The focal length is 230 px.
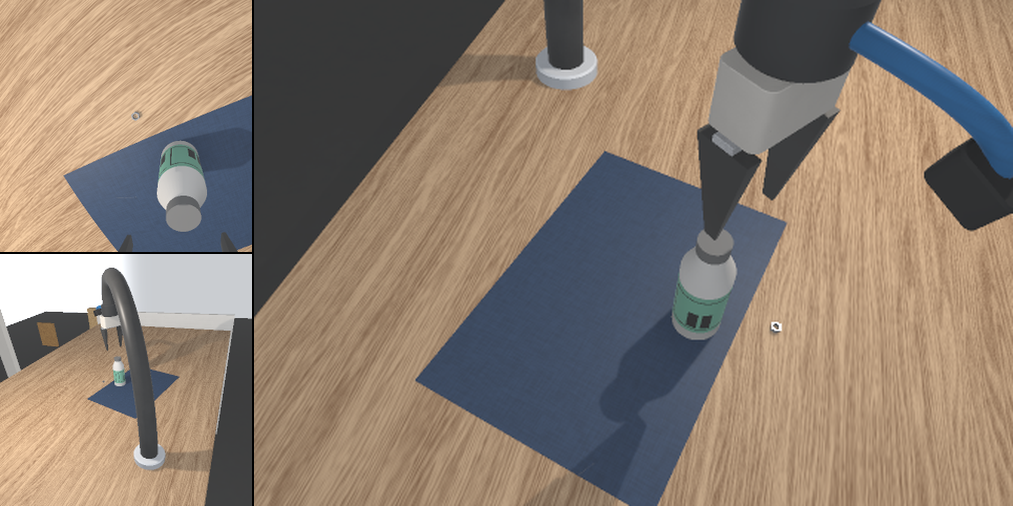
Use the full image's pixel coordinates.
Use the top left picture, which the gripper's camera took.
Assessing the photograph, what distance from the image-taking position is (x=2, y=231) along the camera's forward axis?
16.41 inches

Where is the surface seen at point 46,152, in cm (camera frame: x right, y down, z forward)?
(-12.1, 3.6, 33.8)

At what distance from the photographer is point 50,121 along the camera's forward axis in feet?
1.06

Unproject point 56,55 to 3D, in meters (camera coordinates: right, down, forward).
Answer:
(-0.095, -0.092, 0.297)

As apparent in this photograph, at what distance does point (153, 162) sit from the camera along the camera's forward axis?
1.015 feet

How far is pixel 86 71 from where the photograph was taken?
0.29 meters

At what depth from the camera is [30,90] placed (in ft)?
1.04

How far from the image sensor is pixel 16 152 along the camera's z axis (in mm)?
350

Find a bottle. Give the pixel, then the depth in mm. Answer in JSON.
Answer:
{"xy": [181, 186], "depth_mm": 197}

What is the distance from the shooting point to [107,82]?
11.54 inches

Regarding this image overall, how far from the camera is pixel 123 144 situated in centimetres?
31.1
